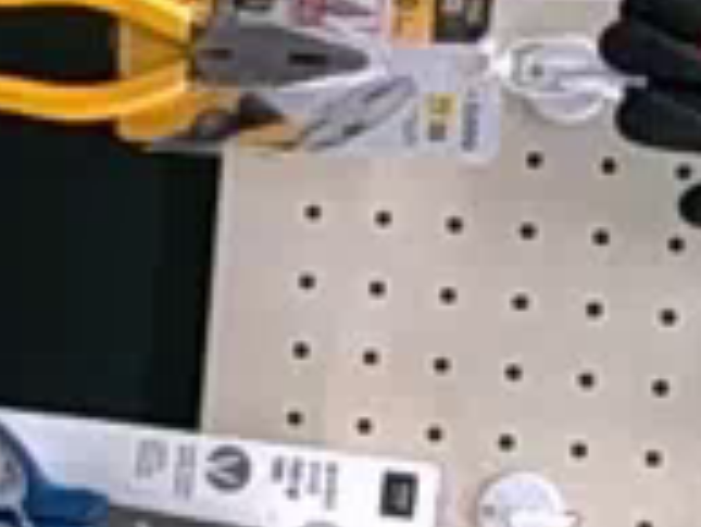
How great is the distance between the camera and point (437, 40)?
41.4 centimetres

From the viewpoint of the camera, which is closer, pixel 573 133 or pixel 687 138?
pixel 687 138

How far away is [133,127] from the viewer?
42.5cm

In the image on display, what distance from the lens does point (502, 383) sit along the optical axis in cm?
49.9

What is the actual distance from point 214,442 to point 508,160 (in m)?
0.167

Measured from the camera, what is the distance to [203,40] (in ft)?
1.355

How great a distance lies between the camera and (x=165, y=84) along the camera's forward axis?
418 mm

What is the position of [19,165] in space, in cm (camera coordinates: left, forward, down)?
(16.2, 55.8, -4.8)

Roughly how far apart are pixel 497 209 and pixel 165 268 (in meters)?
0.164

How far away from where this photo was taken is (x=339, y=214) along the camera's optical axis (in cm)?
49.5

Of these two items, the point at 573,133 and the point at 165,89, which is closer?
the point at 165,89

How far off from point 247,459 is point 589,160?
184 millimetres

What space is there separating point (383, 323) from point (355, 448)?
5.4 cm

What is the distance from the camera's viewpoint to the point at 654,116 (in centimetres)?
38.0

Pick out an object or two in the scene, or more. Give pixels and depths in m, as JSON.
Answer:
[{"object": "pliers", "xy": [214, 73], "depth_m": 0.415}]

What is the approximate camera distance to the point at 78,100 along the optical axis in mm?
421

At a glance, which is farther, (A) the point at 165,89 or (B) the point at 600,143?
(B) the point at 600,143

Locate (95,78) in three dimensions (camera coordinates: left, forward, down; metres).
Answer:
(0.122, 0.546, -0.088)
